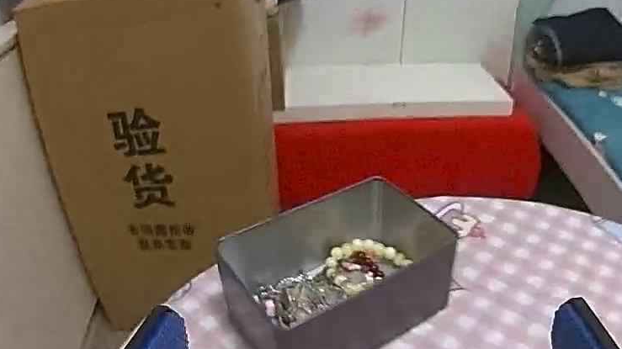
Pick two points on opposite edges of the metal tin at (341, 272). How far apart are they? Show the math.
Physical size ≈ 11.6 cm
Edges: (304, 204), (383, 346)
Apparent size = √((383 - 304)² + (346 - 204)²) = 162 px
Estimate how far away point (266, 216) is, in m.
1.088
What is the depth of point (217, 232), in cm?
105.6
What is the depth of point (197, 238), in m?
1.058
